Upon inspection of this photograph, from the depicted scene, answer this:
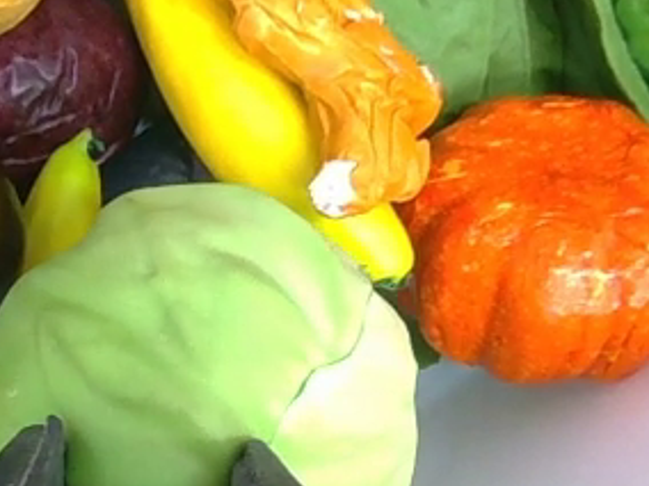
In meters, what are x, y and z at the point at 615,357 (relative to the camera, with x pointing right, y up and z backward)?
(0.066, -0.027, -0.239)

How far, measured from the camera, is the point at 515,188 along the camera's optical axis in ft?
0.777

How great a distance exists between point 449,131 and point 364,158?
0.169 ft

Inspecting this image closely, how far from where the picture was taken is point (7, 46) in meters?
0.234

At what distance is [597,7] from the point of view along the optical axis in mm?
259

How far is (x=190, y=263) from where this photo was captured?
0.505 feet

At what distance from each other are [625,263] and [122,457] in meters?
0.131

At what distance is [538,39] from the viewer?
285mm

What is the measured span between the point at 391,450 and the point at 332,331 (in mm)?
24

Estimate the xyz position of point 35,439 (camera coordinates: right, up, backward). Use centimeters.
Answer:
(-4.1, -2.8, -13.3)

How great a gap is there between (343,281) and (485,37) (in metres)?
0.126

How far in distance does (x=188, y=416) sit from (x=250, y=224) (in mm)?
36

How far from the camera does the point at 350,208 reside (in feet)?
0.691

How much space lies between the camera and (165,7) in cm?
22.9

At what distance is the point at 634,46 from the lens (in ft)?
0.923

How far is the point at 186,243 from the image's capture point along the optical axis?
15.7 cm

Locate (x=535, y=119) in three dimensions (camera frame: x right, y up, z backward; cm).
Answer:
(5.0, 2.9, -25.6)

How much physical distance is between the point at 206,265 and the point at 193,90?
0.084 m
